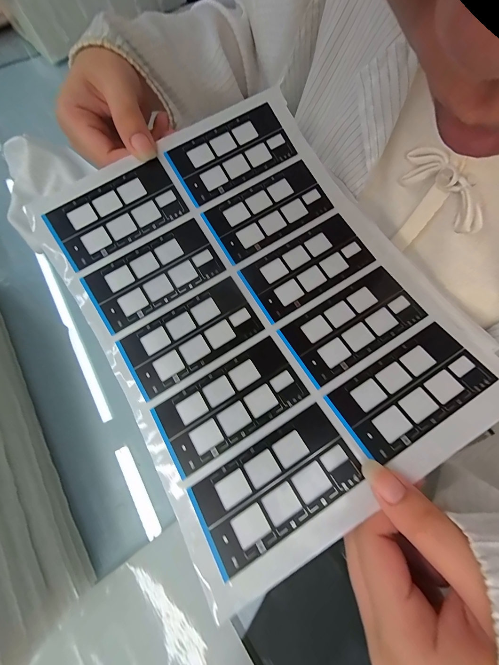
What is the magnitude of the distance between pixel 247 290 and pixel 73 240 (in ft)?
0.412

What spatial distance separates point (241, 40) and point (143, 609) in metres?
0.505

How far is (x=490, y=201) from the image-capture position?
17.5cm

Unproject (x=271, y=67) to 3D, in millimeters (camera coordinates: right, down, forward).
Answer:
(20, -260, 252)

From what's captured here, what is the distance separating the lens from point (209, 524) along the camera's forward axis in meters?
0.150

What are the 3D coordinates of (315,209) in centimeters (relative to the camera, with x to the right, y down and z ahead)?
(4.9, -9.4, 20.1)

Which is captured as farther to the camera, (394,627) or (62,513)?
(62,513)

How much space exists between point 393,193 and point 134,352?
9.48 inches

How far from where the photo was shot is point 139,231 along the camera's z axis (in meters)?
0.189

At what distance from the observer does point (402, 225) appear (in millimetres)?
233

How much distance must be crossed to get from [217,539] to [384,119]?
28.3 centimetres

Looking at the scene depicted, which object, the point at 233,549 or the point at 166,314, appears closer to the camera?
the point at 233,549

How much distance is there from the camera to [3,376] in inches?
8.21

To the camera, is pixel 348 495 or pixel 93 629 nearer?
pixel 348 495

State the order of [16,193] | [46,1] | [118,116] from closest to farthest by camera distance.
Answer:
1. [118,116]
2. [16,193]
3. [46,1]

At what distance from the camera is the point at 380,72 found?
0.545 ft

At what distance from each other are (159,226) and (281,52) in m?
0.205

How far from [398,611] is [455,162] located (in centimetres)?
24.9

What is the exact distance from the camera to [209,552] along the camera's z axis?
0.145m

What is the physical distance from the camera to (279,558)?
0.461 feet

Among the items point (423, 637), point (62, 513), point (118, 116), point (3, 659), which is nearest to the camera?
point (423, 637)

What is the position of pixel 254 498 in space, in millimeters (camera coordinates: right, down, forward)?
(2, 90, 152)

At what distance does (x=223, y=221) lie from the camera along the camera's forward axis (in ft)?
0.639
